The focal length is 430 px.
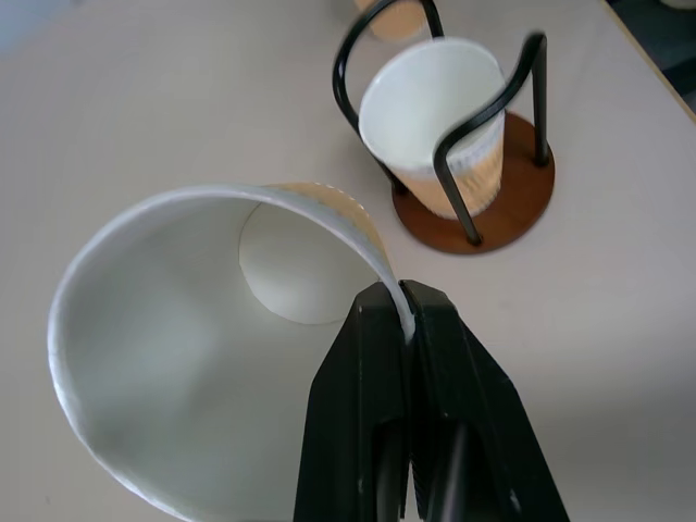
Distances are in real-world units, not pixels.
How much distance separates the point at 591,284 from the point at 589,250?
0.02m

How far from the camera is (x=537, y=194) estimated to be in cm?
25.3

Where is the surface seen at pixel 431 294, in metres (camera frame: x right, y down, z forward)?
(0.016, 0.006, 0.083)

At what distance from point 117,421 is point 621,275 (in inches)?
9.74

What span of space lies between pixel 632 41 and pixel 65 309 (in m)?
0.34

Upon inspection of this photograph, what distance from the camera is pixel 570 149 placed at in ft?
0.86

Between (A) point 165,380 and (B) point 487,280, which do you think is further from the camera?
(B) point 487,280

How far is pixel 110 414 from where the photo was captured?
0.08 metres

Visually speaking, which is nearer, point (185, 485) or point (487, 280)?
point (185, 485)

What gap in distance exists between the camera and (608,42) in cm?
27.3

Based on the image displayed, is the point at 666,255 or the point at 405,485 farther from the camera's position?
the point at 666,255

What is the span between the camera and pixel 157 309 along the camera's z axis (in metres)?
0.11

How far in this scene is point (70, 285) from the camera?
0.238 ft

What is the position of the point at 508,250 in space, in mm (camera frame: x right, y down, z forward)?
(97, -8, 259)

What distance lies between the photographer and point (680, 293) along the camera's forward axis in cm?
22.0

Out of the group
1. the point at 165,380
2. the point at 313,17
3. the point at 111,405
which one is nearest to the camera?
the point at 111,405

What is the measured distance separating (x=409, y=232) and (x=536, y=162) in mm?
88

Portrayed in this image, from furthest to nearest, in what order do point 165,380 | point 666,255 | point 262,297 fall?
point 666,255 → point 262,297 → point 165,380

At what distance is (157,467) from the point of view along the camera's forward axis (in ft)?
0.28

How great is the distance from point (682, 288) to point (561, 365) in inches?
2.88

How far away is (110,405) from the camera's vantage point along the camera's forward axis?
85 mm

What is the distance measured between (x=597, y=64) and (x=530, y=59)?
159mm

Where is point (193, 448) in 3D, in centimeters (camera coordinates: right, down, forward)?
(-3.5, 4.2, 9.6)
